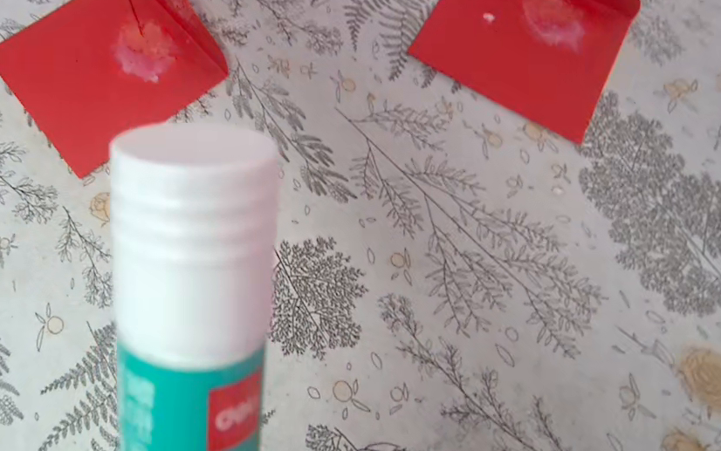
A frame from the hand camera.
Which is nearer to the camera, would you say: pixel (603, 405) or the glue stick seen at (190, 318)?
The glue stick seen at (190, 318)
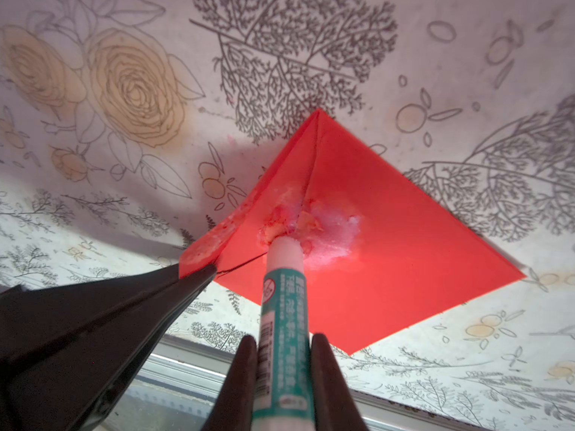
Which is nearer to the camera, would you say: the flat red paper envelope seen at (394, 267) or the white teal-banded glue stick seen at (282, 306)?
The white teal-banded glue stick
